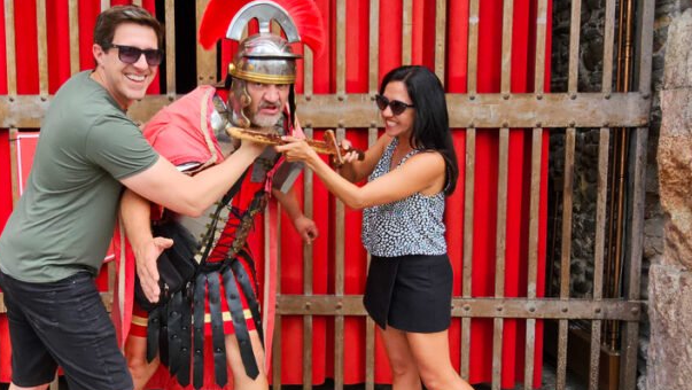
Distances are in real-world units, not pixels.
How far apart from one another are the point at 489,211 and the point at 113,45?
2.07 metres

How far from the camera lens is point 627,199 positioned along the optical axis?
11.2 feet

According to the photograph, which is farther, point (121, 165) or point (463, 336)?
point (463, 336)

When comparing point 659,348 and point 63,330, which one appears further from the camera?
point 659,348

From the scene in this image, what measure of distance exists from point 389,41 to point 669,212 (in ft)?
4.65

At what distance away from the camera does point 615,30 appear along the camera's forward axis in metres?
3.51

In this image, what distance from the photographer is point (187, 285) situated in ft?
8.05

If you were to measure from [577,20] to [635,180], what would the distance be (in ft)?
2.57

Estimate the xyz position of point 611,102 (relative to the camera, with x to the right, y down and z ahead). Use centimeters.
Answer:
(118, -42, 327)

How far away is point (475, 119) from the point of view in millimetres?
3250

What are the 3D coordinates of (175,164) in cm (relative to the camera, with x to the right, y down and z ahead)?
(-57, -10, 223)

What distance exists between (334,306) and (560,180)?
1598mm

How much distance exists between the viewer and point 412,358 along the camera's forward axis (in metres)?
2.69

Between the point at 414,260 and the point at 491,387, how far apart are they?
4.40 ft

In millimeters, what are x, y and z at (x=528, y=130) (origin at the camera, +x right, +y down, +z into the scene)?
(869, -313, 3442)

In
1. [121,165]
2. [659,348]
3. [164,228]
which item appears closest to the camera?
[121,165]

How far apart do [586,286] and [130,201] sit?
2.62 metres

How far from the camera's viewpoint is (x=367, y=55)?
3301mm

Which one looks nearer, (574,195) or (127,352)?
(127,352)

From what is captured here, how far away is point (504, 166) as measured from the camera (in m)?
3.27

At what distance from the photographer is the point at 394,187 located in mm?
2378

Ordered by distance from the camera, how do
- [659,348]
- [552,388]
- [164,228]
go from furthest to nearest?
[552,388] → [659,348] → [164,228]

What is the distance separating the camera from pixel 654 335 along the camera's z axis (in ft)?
10.3
